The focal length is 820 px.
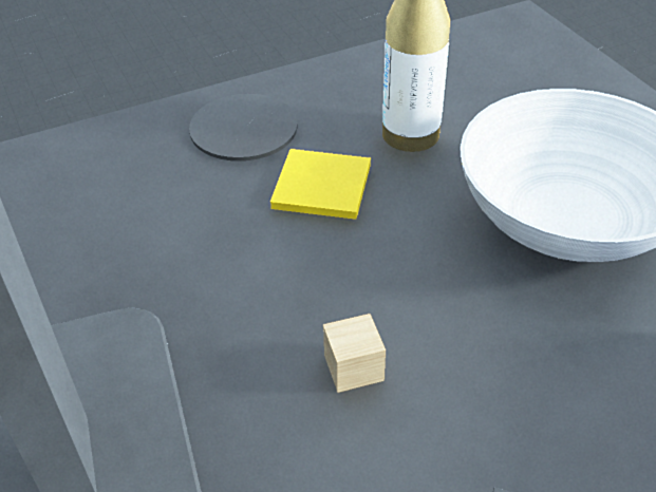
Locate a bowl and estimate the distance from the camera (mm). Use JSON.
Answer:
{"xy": [583, 173], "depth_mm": 647}

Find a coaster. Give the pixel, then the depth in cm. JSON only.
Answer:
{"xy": [243, 127], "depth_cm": 70.4}

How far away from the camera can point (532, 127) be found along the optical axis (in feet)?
2.13

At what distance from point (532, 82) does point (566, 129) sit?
0.12 meters

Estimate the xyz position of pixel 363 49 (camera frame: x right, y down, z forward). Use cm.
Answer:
(3.5, -19.3, 80.0)

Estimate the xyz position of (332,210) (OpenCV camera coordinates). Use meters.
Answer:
(0.003, -0.027, 0.622)

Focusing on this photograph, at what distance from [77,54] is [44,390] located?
174.9cm

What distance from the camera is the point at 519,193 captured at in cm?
63.3

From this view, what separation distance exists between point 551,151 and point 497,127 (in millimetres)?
53

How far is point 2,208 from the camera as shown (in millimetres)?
367

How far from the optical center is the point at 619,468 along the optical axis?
467mm

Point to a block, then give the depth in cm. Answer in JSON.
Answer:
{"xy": [354, 353], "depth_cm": 49.2}

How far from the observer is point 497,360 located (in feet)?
1.72

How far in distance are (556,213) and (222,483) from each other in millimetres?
321

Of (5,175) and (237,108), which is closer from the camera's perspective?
(5,175)

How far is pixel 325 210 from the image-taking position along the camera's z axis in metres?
0.62

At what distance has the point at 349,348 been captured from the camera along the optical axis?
49.4 cm

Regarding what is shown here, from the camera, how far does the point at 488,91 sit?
744 millimetres
